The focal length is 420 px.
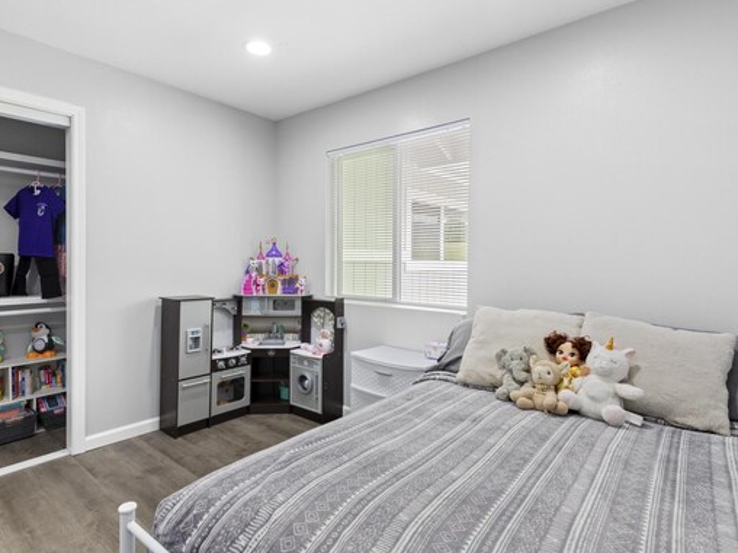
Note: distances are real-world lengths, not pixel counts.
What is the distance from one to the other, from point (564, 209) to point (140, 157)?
2.89m

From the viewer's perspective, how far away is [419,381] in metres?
2.35

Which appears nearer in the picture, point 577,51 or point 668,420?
point 668,420

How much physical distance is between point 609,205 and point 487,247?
2.34ft

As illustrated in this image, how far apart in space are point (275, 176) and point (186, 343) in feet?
5.97

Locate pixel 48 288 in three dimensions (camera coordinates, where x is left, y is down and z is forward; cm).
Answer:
(230, 8, 291)

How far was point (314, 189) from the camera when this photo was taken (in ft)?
12.3

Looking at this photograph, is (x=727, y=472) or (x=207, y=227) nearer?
(x=727, y=472)

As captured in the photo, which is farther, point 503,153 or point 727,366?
point 503,153

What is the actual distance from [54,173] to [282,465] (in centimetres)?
316

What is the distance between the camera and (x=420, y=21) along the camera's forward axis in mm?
2366

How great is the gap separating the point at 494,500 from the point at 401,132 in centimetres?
261

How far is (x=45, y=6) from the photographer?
2129 millimetres

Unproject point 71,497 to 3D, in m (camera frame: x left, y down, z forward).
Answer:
(1.61, 1.19, 2.24)

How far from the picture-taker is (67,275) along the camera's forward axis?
2.68 meters

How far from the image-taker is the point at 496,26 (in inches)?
96.5

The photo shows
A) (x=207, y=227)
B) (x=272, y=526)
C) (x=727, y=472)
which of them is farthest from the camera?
(x=207, y=227)

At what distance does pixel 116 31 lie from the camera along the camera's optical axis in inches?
93.8

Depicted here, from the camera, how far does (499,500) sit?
3.80 ft

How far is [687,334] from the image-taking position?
1.90 meters

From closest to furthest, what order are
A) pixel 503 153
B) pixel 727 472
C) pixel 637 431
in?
pixel 727 472, pixel 637 431, pixel 503 153

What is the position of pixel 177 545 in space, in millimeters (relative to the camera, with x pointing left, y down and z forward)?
(504, 704, 1103)

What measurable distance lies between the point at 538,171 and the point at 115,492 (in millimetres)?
3034
